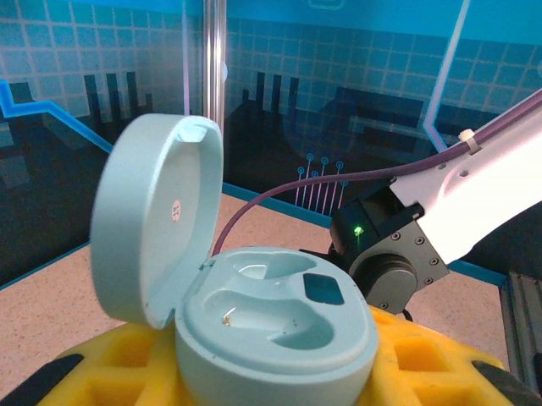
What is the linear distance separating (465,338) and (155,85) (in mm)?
722

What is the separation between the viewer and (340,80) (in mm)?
673

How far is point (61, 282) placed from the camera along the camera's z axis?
1.723 ft

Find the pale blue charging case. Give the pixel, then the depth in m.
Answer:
(271, 314), 0.073 m

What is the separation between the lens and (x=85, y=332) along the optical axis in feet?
1.469

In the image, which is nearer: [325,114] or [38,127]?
[38,127]

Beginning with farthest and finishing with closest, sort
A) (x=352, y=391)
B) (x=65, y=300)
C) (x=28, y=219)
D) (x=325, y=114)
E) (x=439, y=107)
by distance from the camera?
1. (x=325, y=114)
2. (x=439, y=107)
3. (x=28, y=219)
4. (x=65, y=300)
5. (x=352, y=391)

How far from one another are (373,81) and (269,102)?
0.241 m

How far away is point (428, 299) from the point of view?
1.838 feet

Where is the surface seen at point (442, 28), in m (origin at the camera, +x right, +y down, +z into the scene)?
(0.295, -0.300, 0.560)

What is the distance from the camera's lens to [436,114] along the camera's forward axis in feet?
2.010

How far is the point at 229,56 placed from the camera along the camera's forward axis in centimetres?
77.5

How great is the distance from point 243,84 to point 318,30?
0.217m

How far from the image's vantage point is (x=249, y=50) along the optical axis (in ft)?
2.446

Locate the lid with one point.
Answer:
[153, 220]

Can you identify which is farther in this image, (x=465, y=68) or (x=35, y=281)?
(x=465, y=68)

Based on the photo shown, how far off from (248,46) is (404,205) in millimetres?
640

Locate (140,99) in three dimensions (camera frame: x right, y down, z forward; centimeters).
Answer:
(-26.2, -20.7, 65.8)

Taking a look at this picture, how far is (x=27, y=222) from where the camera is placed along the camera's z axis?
53.8 centimetres
